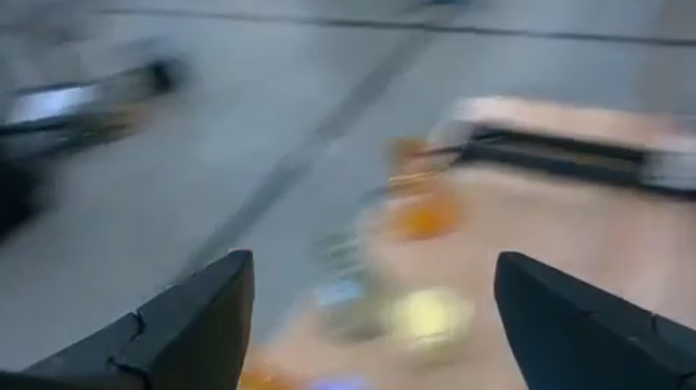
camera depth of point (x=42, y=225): 231.8cm
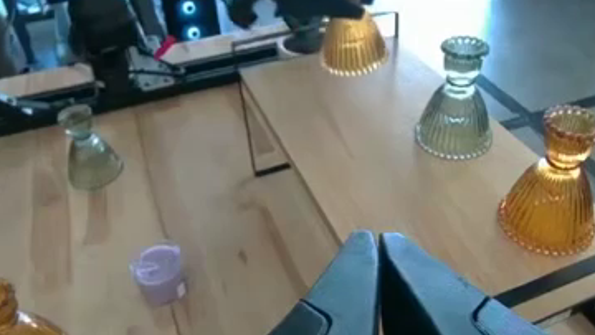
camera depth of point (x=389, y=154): 46.0cm
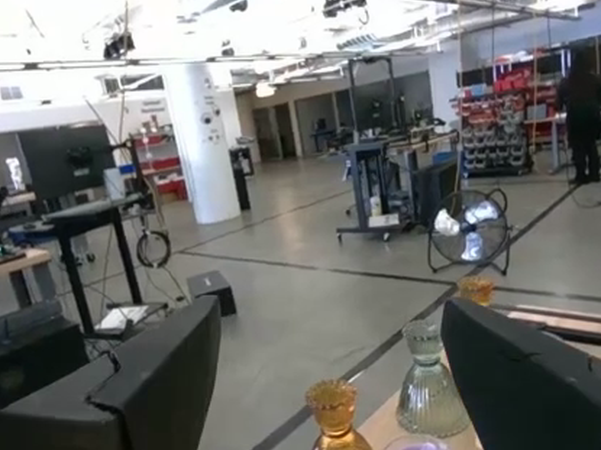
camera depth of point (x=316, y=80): 510.5cm
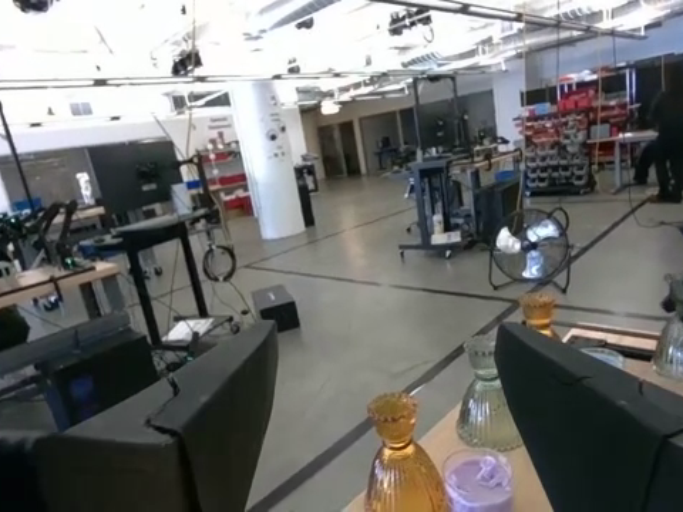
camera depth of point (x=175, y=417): 6.2cm
